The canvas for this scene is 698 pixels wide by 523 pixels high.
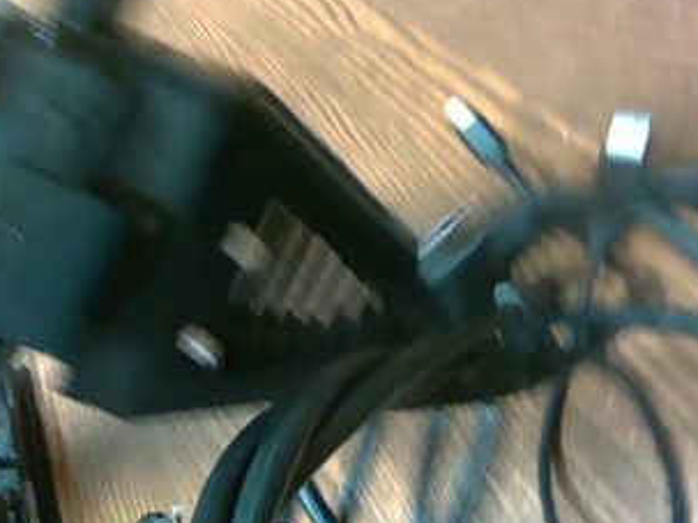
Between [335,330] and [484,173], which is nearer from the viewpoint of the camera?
[335,330]

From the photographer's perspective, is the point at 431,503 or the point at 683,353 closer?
the point at 683,353

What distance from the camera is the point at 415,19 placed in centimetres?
38.6

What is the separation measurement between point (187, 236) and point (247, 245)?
0.042ft

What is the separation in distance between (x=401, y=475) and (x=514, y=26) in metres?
0.20

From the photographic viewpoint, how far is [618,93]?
29.3 centimetres

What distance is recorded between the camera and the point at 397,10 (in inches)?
15.70

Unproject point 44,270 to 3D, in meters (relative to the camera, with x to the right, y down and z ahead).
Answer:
(-0.045, 0.001, 0.107)

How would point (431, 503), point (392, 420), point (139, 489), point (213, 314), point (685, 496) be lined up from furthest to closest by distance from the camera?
point (139, 489) → point (392, 420) → point (431, 503) → point (685, 496) → point (213, 314)

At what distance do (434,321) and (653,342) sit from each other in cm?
12.6

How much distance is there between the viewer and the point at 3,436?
1.614 feet

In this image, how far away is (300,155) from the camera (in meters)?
0.13

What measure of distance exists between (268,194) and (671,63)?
0.21 metres

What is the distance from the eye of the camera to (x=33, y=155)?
4.07 inches

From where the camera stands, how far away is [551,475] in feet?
0.85

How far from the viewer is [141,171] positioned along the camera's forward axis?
0.11 m

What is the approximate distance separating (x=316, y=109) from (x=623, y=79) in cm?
17.1

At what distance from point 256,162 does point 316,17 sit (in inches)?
13.80

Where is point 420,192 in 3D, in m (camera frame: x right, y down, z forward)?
(0.031, -0.031, 0.343)

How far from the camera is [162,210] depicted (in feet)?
0.37

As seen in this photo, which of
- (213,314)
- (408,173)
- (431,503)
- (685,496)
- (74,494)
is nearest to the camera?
(213,314)

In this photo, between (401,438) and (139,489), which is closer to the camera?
(401,438)

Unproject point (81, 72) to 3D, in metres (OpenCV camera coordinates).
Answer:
(-0.038, -0.027, 0.103)
